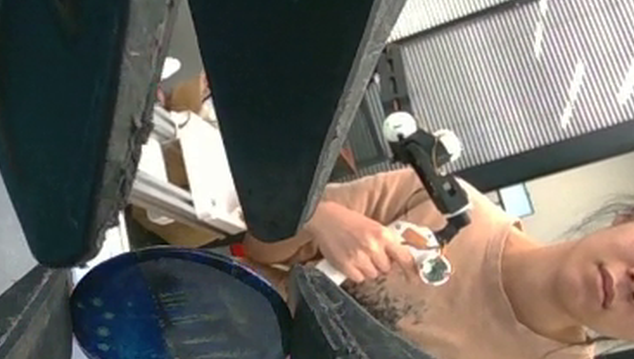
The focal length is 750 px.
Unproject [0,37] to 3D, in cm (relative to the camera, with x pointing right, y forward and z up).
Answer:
(-4.7, 10.6, 2.1)

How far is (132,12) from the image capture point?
3.68 inches

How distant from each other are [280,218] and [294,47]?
0.035m

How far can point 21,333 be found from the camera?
9.3cm

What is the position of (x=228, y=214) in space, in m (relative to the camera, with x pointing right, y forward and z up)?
(-0.125, 1.027, -0.049)

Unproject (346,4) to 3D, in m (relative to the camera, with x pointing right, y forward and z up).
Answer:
(0.005, 0.143, 0.033)

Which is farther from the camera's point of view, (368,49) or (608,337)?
(608,337)

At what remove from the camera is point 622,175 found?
3767mm

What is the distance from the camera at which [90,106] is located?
3.88 inches

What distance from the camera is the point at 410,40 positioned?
4.130 metres

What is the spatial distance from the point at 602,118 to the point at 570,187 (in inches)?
14.33

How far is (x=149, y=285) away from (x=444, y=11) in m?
4.167

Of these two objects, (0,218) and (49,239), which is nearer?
(49,239)

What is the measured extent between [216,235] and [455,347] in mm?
354

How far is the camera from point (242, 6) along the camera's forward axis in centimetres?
15.4

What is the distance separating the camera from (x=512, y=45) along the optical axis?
157.81 inches

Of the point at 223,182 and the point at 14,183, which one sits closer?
the point at 14,183

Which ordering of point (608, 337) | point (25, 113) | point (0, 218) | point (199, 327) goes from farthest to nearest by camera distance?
point (608, 337) → point (0, 218) → point (199, 327) → point (25, 113)

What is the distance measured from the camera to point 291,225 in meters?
0.153

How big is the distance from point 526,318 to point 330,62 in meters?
0.884

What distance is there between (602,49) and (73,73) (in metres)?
4.101

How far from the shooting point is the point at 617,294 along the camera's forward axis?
2.947 feet

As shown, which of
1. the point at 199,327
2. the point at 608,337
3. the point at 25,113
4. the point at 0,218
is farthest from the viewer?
the point at 608,337
